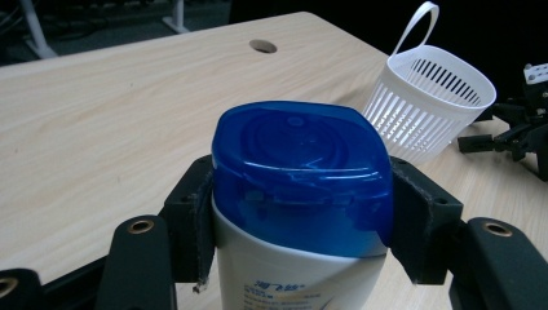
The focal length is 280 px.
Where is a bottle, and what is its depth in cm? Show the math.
Pixel: (297, 257)
Opposite edges: (212, 205), (392, 205)
Span in the image = 392 - 212 = 180 px
Real span ≈ 5.0 cm
Depth = focal length * real span / span in the image = 280 * 5.0 / 180 = 7.8 cm
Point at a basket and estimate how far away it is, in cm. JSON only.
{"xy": [429, 97], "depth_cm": 27.9}
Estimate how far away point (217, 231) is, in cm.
8.3
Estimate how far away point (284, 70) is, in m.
0.45
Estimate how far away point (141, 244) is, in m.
0.06
